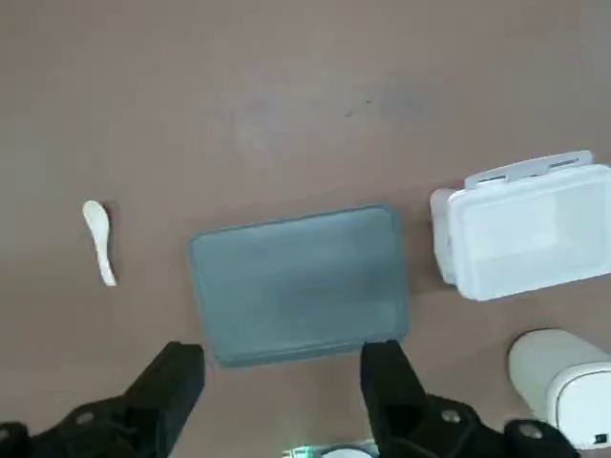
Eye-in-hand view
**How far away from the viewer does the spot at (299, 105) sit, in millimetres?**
574 mm.

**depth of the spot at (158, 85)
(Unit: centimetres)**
57 cm.

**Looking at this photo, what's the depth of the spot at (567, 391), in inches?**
20 in.

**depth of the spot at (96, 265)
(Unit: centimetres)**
63 cm.

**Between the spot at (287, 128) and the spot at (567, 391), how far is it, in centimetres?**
56 cm.

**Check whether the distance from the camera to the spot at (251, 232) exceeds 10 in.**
Yes.

